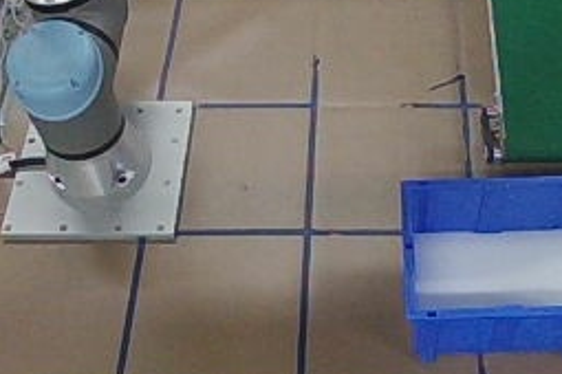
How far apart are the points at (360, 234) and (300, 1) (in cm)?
49.3
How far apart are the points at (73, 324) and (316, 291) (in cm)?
33.4
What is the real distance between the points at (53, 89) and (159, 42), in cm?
38.7
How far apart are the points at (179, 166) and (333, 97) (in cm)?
26.9
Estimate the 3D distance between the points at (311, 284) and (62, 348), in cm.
34.4
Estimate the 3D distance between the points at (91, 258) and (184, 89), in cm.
32.8
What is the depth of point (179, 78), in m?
1.328
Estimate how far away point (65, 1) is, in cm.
106.3
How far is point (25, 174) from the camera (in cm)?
121.9
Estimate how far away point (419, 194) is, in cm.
106.6
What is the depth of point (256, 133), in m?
1.273
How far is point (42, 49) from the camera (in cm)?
103.5
